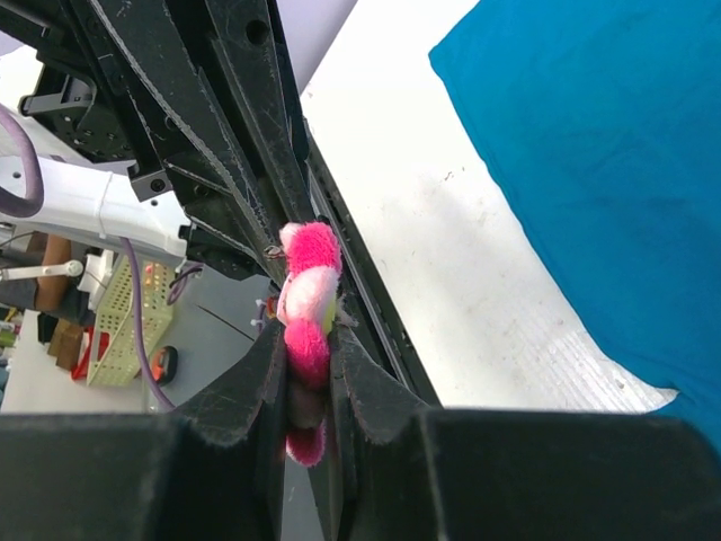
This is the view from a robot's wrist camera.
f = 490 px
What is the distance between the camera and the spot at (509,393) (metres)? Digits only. 0.33
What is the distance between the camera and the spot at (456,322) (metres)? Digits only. 0.38
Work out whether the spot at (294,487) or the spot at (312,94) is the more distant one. spot at (312,94)
